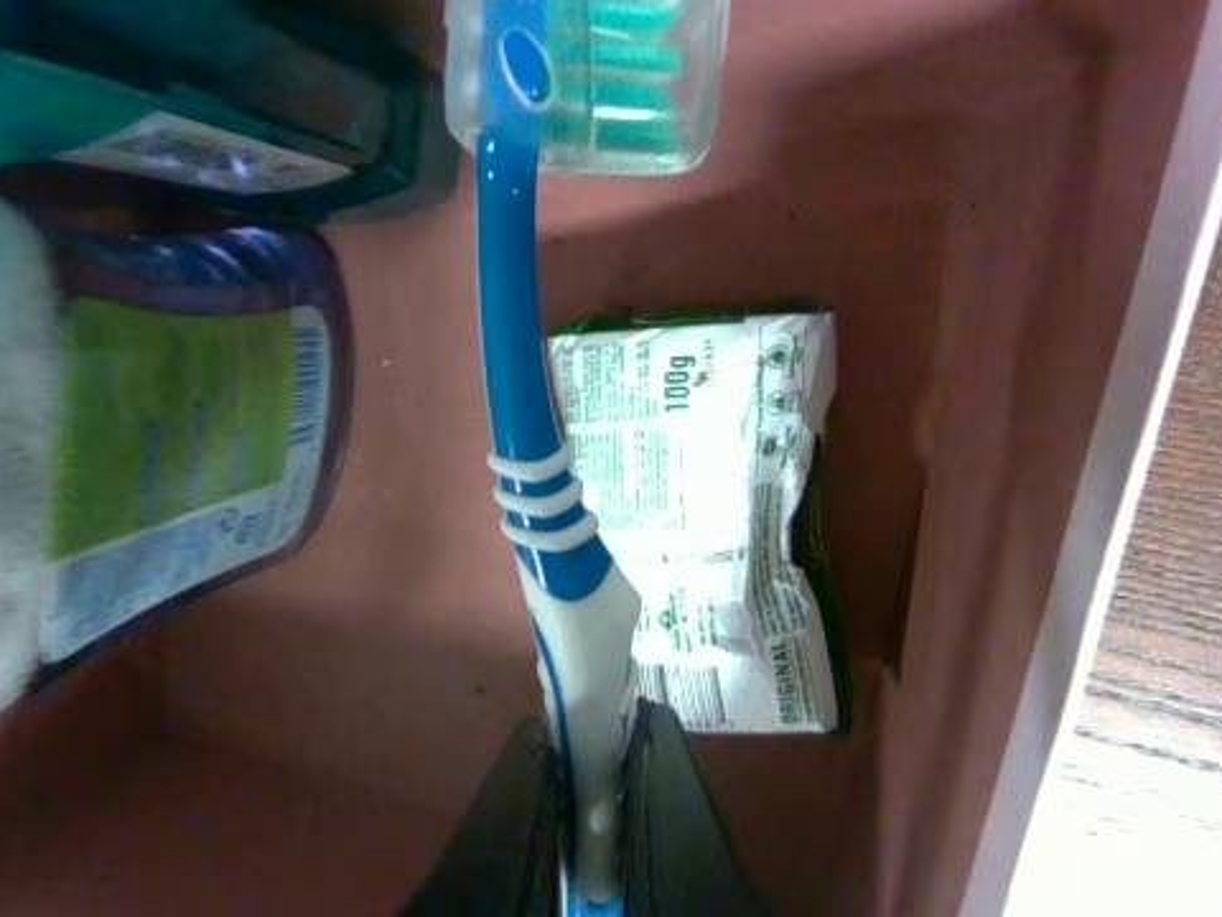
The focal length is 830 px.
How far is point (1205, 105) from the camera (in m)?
0.088
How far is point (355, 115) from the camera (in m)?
0.148
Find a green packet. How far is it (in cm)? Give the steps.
Location: (696, 393)
Edge pixels: (691, 313), (711, 730)
Size in the image = sqrt((711 - 691)**2 + (730 - 313)**2) = 417 px
Real size ~ 8.3 cm
Distance from the camera = focal length * real size / size in the image = 830 * 8.3 / 417 = 16.5 cm
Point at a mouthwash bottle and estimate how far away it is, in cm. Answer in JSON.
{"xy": [49, 398], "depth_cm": 11.7}
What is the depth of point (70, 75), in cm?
9.1
